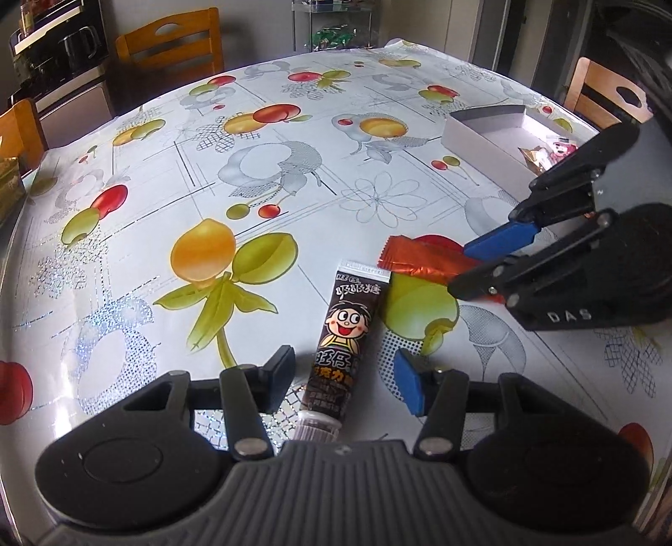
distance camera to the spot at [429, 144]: 31 cm
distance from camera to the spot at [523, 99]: 42 cm
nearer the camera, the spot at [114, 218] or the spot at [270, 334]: the spot at [270, 334]
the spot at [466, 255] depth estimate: 20 cm
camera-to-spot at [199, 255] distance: 21 cm
